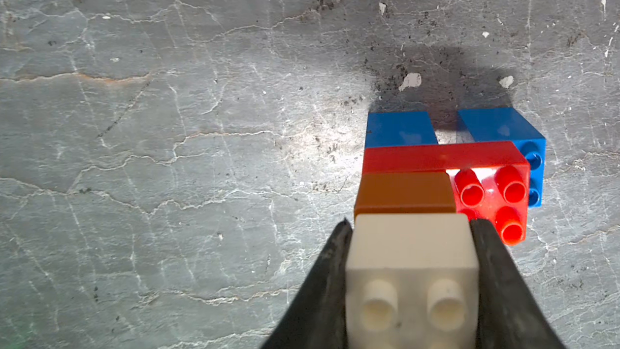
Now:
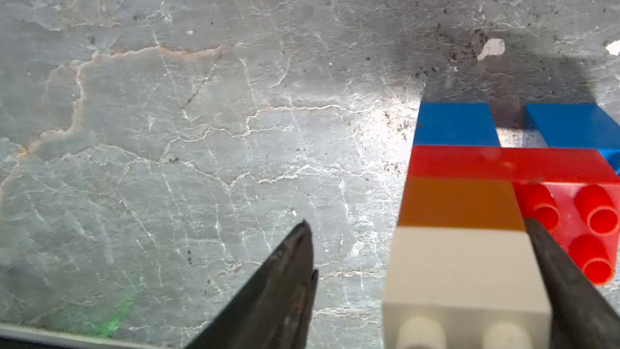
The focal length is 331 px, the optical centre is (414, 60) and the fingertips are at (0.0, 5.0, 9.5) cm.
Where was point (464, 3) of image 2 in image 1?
[388, 43]
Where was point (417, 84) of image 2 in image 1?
[346, 111]
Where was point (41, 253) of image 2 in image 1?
out of view
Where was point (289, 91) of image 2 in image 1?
[221, 118]
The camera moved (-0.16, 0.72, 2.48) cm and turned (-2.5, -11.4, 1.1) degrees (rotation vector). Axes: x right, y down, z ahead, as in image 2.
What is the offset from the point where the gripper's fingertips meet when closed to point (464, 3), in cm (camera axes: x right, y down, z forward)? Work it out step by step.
Same point in image 1: (388, 43)
Lens distortion: small, but non-square pixels can throw off triangulation
Depth by eye ≈ 14.2 cm
Right of the camera ≈ 2.1 cm
Down from the camera ≈ -2.3 cm
Offset = (right, down, depth) - fingertips = (2.1, -2.3, 14.2) - (0.0, 5.0, 9.5) = (2.1, -7.3, 4.7) cm
If I closed now, would that point be between the fingertips? no
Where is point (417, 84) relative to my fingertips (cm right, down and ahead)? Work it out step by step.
Same point in image 1: (346, 111)
Lens distortion: small, but non-square pixels can throw off triangulation
Depth by eye ≈ 15.2 cm
Right of the camera = (x - centre x) × depth / focal length = (417 - 414) × 15.2 / 331 = 0.1 cm
Down from the camera = (y - centre y) × depth / focal length = (84 - 60) × 15.2 / 331 = 1.1 cm
Offset = (right, down, depth) - fingertips = (0.1, 1.1, 15.2) - (0.0, 5.0, 9.5) = (0.1, -3.9, 5.7) cm
If I closed now, would that point be between the fingertips? no
